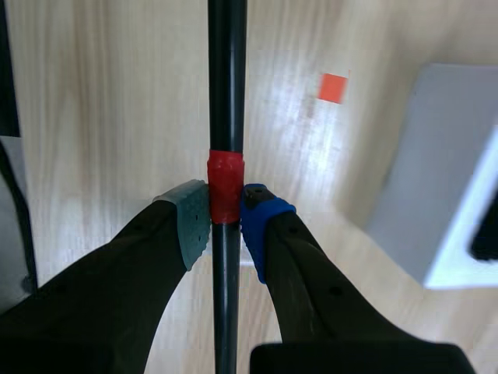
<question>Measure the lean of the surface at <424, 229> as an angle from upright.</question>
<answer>1°</answer>
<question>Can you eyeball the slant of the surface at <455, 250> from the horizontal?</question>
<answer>6°</answer>
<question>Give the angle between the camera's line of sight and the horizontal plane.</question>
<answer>64°</answer>
